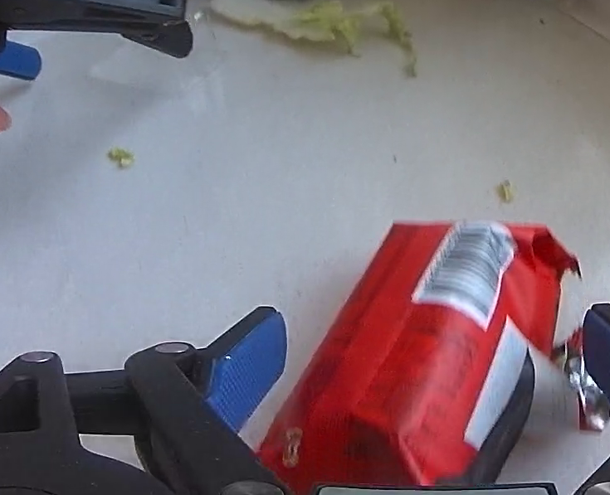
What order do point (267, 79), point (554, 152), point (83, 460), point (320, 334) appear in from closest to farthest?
point (83, 460), point (320, 334), point (554, 152), point (267, 79)

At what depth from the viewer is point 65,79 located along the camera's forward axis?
339 mm

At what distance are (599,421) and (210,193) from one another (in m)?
0.17

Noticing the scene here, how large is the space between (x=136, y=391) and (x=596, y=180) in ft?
0.68

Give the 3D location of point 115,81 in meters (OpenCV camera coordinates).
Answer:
(-0.108, -0.088, 0.327)

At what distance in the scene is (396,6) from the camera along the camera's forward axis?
13.59 inches

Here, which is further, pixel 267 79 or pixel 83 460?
pixel 267 79

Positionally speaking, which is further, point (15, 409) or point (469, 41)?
point (469, 41)

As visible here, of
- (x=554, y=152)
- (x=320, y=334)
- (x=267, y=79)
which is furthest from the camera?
(x=267, y=79)

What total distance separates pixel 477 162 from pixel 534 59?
0.09 m

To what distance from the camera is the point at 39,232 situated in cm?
25.1

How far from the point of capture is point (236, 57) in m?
0.33

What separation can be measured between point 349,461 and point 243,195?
15.9cm

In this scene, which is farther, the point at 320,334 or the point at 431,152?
the point at 431,152

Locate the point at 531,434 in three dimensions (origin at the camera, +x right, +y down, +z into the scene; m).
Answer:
(0.061, 0.055, 0.162)

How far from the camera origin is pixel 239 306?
21.2 centimetres

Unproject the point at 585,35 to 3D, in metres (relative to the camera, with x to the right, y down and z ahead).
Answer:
(0.154, -0.118, 0.305)

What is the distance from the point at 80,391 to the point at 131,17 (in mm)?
170

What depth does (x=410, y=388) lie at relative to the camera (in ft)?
0.34

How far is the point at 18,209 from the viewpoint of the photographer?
0.26 meters

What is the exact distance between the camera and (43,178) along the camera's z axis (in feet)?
0.91

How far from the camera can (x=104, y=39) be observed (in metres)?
0.37
